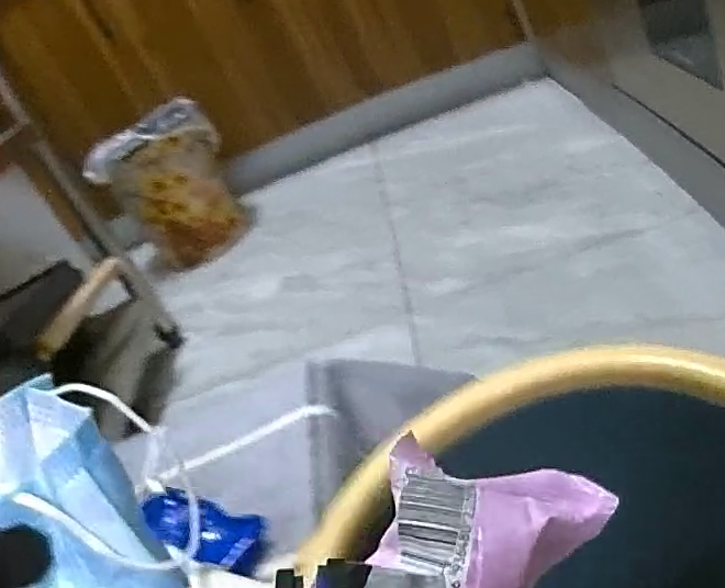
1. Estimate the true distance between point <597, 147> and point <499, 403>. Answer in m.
0.905
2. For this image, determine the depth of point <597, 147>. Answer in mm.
1117
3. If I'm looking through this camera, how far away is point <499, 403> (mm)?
341
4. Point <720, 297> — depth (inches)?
28.0
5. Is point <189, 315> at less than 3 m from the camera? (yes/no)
Yes
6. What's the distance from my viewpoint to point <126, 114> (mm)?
1473
